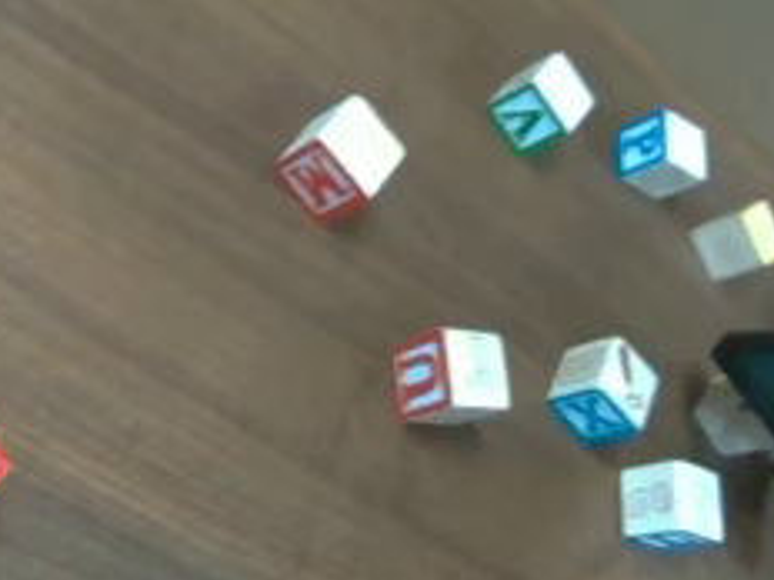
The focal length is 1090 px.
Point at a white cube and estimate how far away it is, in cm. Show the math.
Pixel: (658, 141)
Opposite edges: (618, 155), (705, 155)
Apparent span = 705 − 618 = 87 px
Actual span ≈ 4.1 cm
Depth = focal length × actual span ÷ apparent span = 1090 × 4.1 ÷ 87 = 51.4 cm
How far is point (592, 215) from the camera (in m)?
0.52
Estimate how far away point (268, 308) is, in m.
0.39
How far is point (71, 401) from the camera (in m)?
0.33
